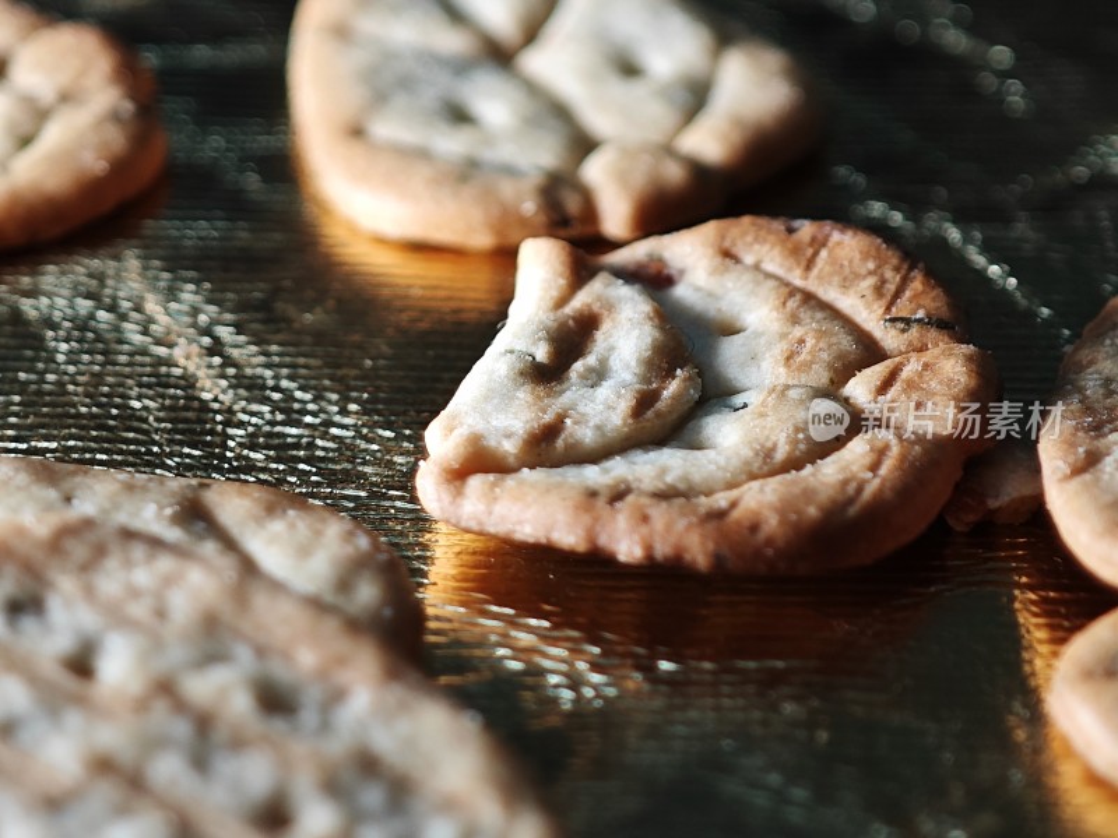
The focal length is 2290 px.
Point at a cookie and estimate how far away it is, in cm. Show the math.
Location: (714, 401)
Endpoints: (429, 430), (991, 376)
Size in the image = √((991 - 429)² + (430 - 376)²) = 565 px
Actual size ≈ 4.3 cm
Distance = focal length × actual size / size in the image = 2290 × 4.3 / 565 = 17.4 cm
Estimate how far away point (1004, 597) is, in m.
0.17
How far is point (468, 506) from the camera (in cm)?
16.8
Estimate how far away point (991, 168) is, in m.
0.22
